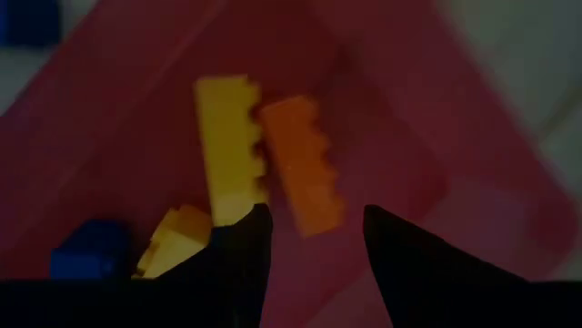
I'd like to know the width of the long orange brick located at column 302, row 164. Measure in cm.
Answer:
2
What would a ruler say the long orange brick located at column 302, row 164 is, lengthwise (cm)?
Answer:
6
Could you estimate how far the long yellow brick located at column 227, row 145 is from the camera (cm)?
Answer:
12
Depth reading at the blue brick located at column 86, row 255 (cm)?
Answer:
13
